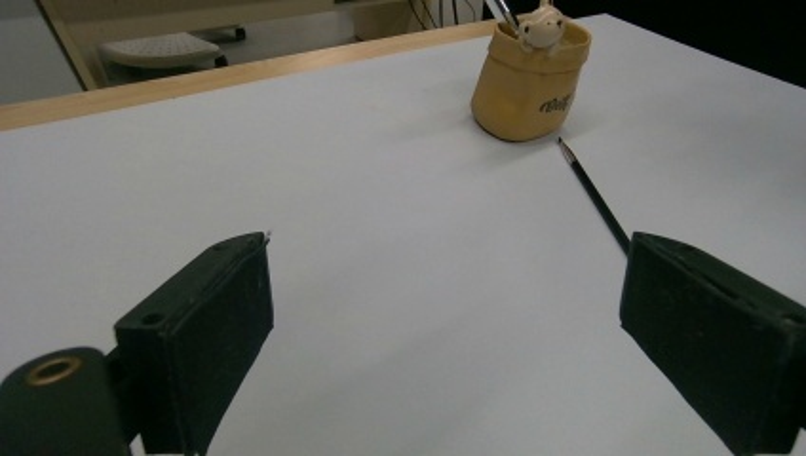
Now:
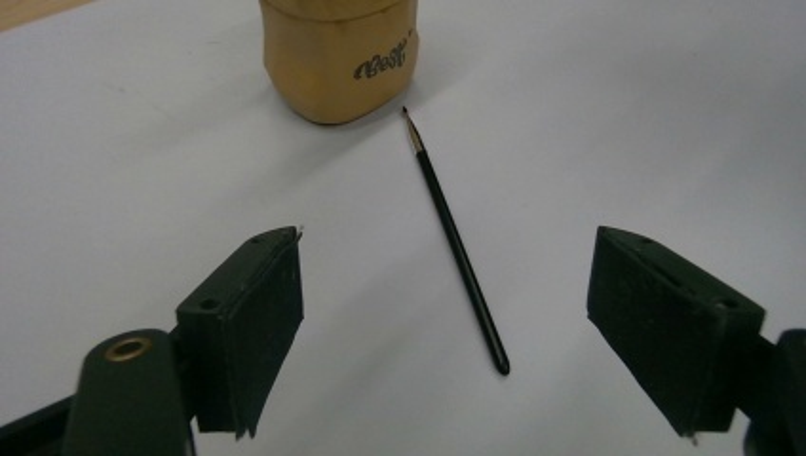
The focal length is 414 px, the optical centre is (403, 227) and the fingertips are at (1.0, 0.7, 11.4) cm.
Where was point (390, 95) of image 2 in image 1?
[550, 130]
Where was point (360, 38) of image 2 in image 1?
[550, 86]
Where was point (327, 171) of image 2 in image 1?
[512, 165]
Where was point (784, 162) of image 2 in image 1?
out of view
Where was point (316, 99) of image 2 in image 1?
[509, 122]
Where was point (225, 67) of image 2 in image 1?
[435, 104]
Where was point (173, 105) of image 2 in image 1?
[405, 119]
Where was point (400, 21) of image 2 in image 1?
[571, 82]
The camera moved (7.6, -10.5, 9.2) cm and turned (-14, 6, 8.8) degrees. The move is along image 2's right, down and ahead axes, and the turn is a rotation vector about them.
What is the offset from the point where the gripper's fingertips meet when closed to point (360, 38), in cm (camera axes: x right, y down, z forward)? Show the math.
Same point in image 1: (550, 86)
Lens distortion: small
With the camera's turn undone = (550, 86) rotated by (14, -6, -8.8) degrees = (485, -54)
Parallax in x = 485 - 360 = 125 px
Pixels from centre = 485 - 403 = 82 px
Depth = (focal length * move right - pixels from centre * move ahead) / parallax = (414 * 7.6 - 82 * 9.2) / 125 = (3146.4 - 754.4) / 125 = 2392 / 125 = 19.1 cm
Right of the camera = (x - centre x) * depth / focal length = (360 - 403) * 19.1 / 414 = -2.0 cm
Down from the camera = (y - centre y) * depth / focal length = (38 - 227) * 19.1 / 414 = -8.7 cm
Offset = (right, down, depth) - fingertips = (-2.0, -8.7, 19.1) - (1.0, 0.7, 11.4) = (-3.0, -9.4, 7.7) cm
Between the fingers? no
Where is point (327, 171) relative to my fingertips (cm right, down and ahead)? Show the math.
Same point in image 1: (512, 165)
Lens distortion: small
With the camera's turn undone = (512, 165) rotated by (14, -6, -8.8) degrees = (454, 44)
Parallax in x = 454 - 327 = 127 px
Pixels from centre = 454 - 403 = 51 px
Depth = (focal length * move right - pixels from centre * move ahead) / parallax = (414 * 7.6 - 51 * 9.2) / 127 = (3146.4 - 469.2) / 127 = 2677.2 / 127 = 21.1 cm
Right of the camera = (x - centre x) * depth / focal length = (327 - 403) * 21.1 / 414 = -3.9 cm
Down from the camera = (y - centre y) * depth / focal length = (171 - 227) * 21.1 / 414 = -2.9 cm
Offset = (right, down, depth) - fingertips = (-3.9, -2.9, 21.1) - (1.0, 0.7, 11.4) = (-4.9, -3.6, 9.7) cm
Between the fingers? no
